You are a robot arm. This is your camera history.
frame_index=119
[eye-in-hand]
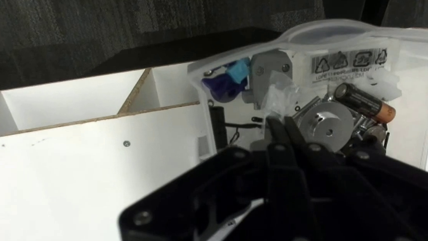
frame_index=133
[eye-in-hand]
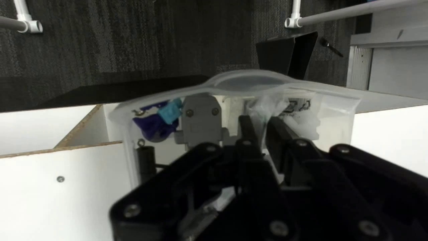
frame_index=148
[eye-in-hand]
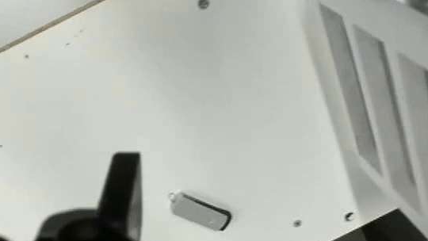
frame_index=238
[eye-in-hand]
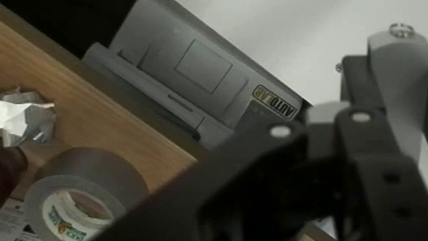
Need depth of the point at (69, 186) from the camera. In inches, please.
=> 22.3 inches.
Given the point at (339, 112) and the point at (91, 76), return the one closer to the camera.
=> The point at (339, 112).
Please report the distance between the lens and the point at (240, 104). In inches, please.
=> 44.3 inches.
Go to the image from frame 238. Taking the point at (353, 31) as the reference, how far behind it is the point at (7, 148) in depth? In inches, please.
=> 7.8 inches.
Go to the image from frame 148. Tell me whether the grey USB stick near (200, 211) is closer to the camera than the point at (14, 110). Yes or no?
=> No.
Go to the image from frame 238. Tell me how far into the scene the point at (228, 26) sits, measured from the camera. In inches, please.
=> 15.4 inches.
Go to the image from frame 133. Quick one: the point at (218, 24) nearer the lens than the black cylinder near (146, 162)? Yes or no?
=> No.
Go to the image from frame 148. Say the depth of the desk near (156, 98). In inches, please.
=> 17.0 inches.
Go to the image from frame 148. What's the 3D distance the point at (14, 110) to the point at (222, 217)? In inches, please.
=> 7.6 inches.
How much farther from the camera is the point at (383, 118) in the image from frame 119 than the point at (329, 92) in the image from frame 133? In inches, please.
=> 1.3 inches.
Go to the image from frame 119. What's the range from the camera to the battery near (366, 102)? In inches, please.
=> 8.1 inches.
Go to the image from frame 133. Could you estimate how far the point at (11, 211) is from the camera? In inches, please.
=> 10.7 inches.
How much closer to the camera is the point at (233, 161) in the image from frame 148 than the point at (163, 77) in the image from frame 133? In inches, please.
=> 22.4 inches.
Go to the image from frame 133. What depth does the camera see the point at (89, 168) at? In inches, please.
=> 11.2 inches.
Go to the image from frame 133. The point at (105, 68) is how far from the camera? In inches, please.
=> 38.5 inches.
